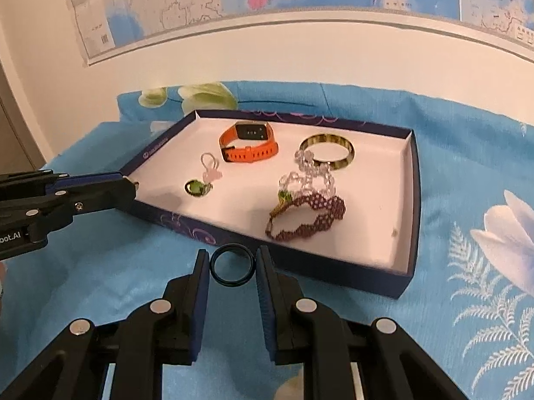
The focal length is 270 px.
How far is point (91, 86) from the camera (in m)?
0.63
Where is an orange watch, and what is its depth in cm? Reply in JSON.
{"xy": [242, 129], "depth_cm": 32.5}
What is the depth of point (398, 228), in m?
0.18
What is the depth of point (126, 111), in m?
0.56
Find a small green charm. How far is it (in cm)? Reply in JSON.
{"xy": [194, 188], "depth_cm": 26.6}
